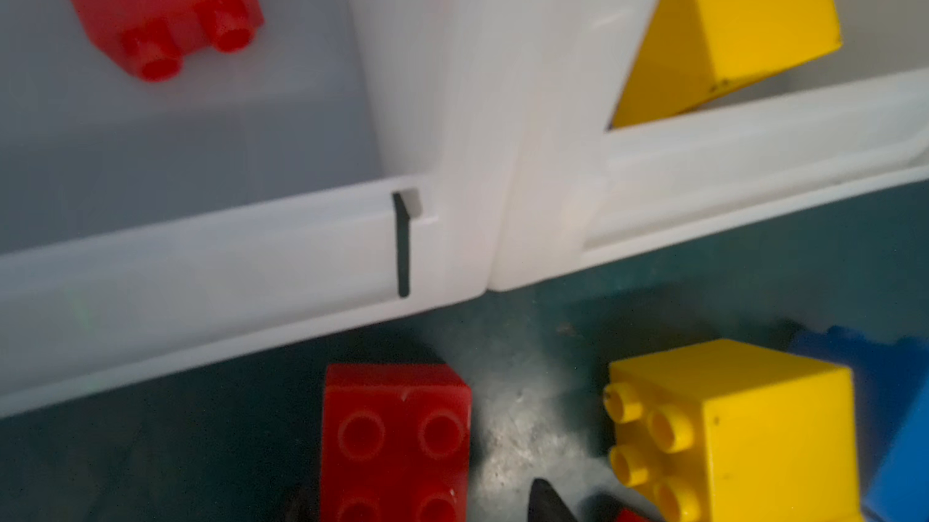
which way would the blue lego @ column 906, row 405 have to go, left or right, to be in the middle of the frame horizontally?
Left.
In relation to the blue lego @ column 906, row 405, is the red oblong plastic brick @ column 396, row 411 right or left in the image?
Left.
